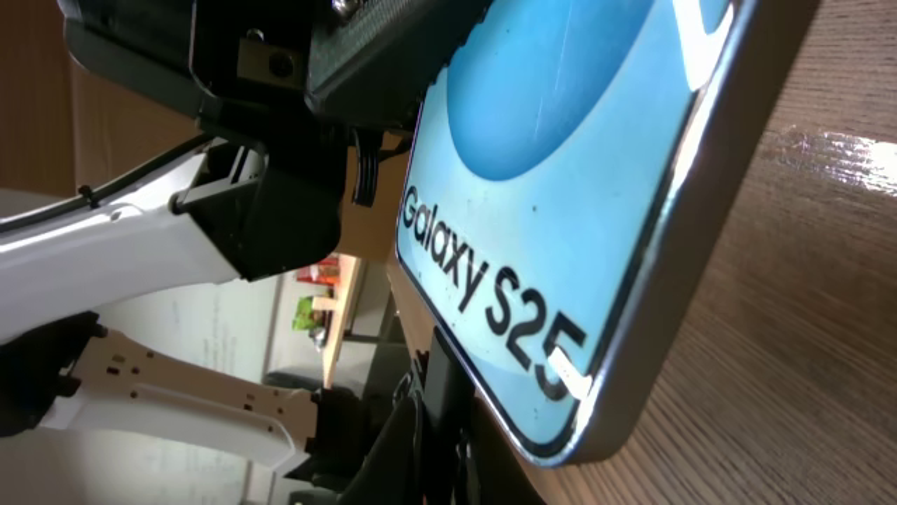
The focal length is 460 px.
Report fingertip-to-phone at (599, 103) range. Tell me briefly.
Measured from the fingertips, the phone at (599, 103) is 7.2cm away.
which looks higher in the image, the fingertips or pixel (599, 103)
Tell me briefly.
Pixel (599, 103) is higher in the image.
